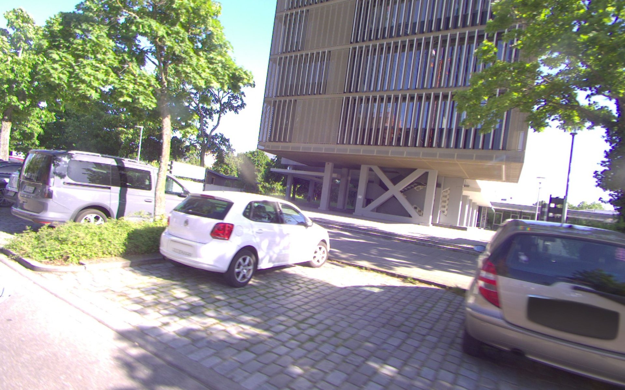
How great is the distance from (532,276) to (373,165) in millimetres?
25098

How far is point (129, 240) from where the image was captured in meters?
6.08

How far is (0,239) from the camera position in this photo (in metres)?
6.12

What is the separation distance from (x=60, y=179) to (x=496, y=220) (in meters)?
50.8

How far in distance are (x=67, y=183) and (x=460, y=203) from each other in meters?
28.1

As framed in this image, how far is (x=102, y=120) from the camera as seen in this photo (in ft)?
113

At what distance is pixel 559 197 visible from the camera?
12195mm

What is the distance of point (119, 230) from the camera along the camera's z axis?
240 inches

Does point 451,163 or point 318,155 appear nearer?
point 451,163

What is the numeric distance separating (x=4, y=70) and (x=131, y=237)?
32.7 ft

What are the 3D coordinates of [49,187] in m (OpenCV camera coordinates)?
(-5.17, -0.31, 6.28)

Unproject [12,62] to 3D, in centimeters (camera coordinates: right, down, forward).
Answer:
(-1032, -467, 1100)

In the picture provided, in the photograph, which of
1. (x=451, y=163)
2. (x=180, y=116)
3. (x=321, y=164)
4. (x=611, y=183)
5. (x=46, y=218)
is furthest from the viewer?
(x=321, y=164)

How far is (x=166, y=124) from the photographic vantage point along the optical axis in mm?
6873

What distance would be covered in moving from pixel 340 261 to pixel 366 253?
1.79m

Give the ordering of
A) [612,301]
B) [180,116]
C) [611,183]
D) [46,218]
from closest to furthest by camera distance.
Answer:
[612,301], [46,218], [180,116], [611,183]

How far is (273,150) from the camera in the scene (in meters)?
27.6

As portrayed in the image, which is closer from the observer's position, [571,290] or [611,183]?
[571,290]

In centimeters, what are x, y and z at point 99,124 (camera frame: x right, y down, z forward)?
(-2275, -805, 3402)

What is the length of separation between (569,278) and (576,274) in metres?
0.09

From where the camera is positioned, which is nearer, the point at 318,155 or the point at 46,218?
the point at 46,218

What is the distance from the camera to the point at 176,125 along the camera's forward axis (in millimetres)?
8296

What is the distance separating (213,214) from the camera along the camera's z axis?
16.4 feet
